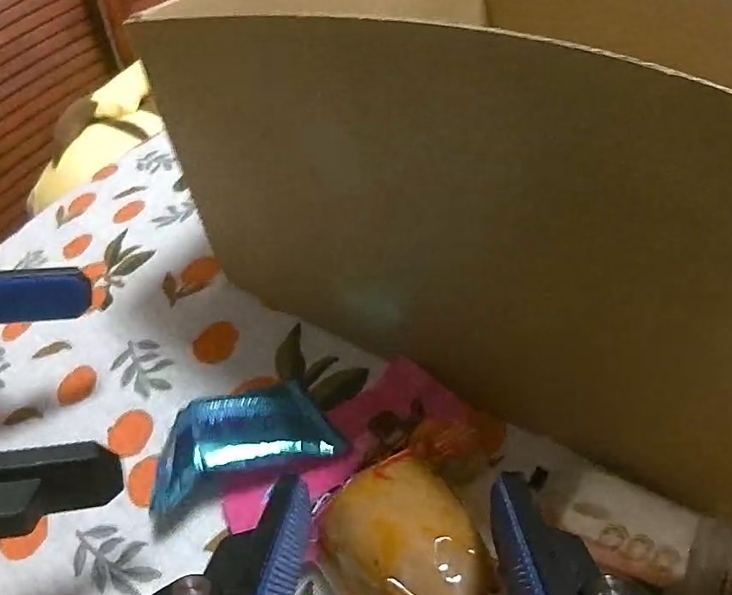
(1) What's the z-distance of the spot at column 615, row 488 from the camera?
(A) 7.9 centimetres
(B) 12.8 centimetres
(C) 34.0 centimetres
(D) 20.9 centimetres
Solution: (B)
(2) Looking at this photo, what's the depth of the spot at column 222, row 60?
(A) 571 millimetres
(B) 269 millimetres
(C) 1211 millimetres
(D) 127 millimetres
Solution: (D)
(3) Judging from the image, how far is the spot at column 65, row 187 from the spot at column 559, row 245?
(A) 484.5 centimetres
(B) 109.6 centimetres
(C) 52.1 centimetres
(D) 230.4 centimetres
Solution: (C)
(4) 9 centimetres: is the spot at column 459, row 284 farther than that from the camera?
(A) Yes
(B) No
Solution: (A)
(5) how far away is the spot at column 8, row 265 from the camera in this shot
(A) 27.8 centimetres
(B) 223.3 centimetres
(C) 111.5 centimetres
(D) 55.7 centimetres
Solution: (A)
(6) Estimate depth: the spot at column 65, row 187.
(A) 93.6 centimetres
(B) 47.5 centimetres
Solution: (B)
